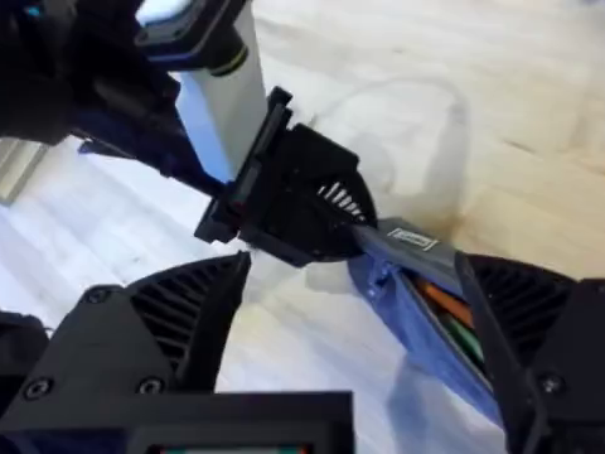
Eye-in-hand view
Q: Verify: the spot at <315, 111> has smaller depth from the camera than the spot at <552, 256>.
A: No
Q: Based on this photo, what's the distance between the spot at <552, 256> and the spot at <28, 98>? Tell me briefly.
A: Around 0.364 meters, point to point.
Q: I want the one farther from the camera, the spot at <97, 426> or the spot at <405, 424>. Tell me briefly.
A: The spot at <405, 424> is further away.
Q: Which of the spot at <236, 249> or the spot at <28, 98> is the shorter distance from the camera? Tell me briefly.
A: The spot at <28, 98> is nearer the lens.
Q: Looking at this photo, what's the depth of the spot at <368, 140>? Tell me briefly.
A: Depth: 0.467 meters.
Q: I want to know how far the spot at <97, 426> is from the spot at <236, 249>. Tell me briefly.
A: Straight line: 0.398 meters.
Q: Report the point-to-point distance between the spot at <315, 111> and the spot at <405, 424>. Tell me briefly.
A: Close to 0.329 meters.
